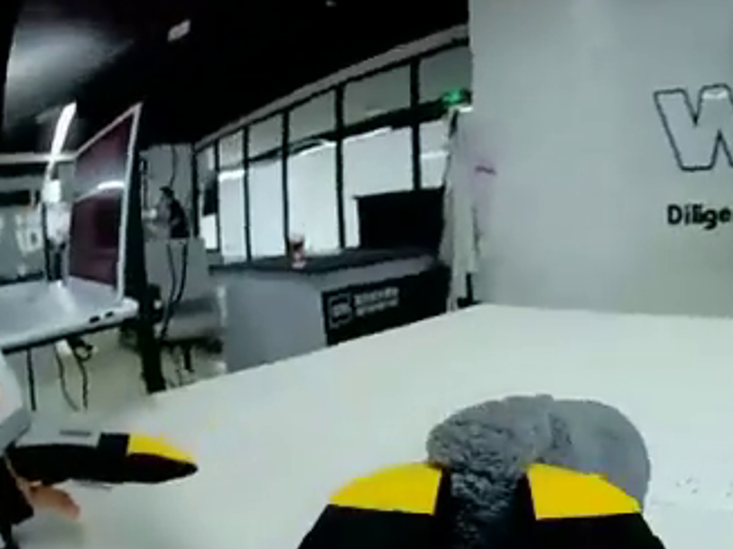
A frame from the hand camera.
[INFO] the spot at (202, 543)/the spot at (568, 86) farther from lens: The spot at (568, 86).
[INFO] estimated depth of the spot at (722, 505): 23.1 cm.
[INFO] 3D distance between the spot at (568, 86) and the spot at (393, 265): 138.1 cm.
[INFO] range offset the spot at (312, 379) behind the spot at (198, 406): 9.2 cm.
